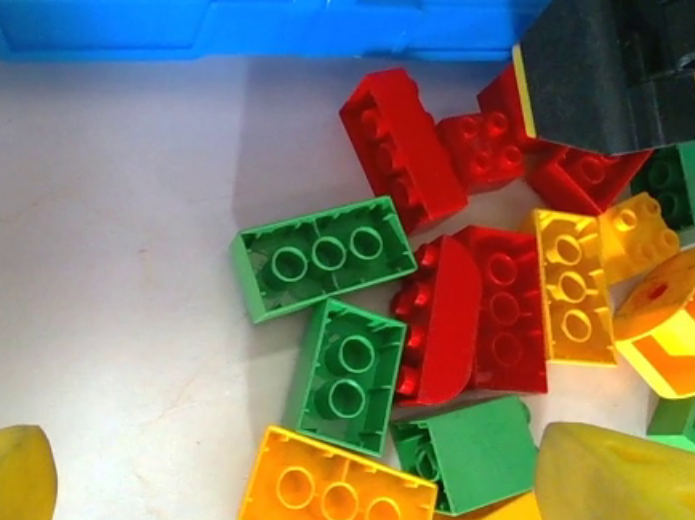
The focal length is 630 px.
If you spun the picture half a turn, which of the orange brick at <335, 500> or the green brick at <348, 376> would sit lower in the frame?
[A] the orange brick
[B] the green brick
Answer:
B
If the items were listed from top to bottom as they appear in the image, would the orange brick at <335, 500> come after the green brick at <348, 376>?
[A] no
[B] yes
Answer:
B
